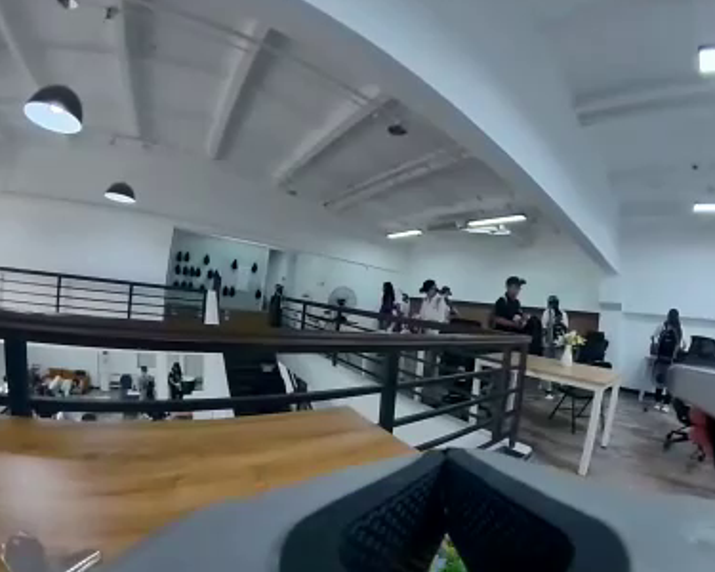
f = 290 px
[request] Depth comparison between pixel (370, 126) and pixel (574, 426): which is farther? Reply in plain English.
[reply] Between pixel (370, 126) and pixel (574, 426), the one lying at greater depth is pixel (370, 126).
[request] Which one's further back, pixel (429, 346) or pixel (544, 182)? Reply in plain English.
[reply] When pixel (429, 346) and pixel (544, 182) are compared by camera distance, the farther is pixel (544, 182).
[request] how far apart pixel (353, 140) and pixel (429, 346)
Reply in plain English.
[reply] Measured point to point, pixel (353, 140) and pixel (429, 346) are 4.25 meters apart.
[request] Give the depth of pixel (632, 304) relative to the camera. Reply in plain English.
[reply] Pixel (632, 304) sits 3.66 meters from the camera.
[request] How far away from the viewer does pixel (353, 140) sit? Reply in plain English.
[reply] Along the camera's viewing axis, pixel (353, 140) is 4.63 meters out.
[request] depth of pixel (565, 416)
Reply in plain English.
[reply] The depth of pixel (565, 416) is 2.73 meters.
